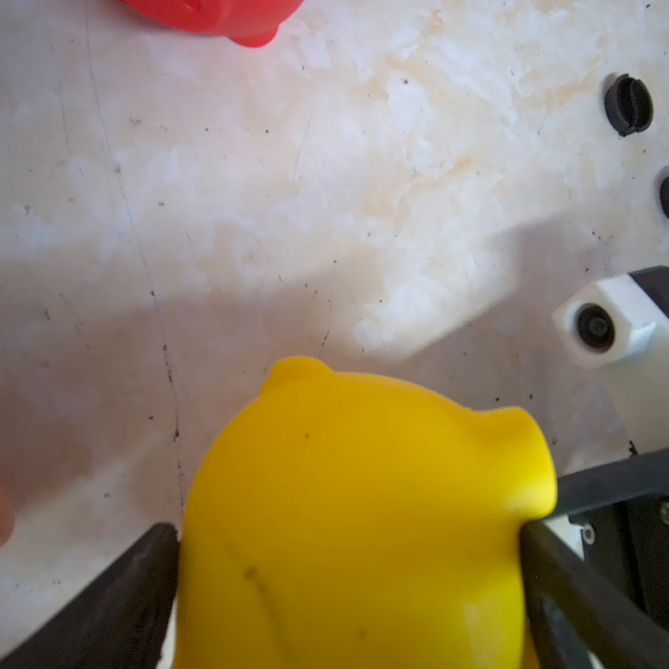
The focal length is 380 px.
Q1. How far from the tips of my gripper is the red piggy bank? Measure in centimeters. Reply in plain English.
A1. Distance from the fingertips to the red piggy bank: 15.8 centimetres.

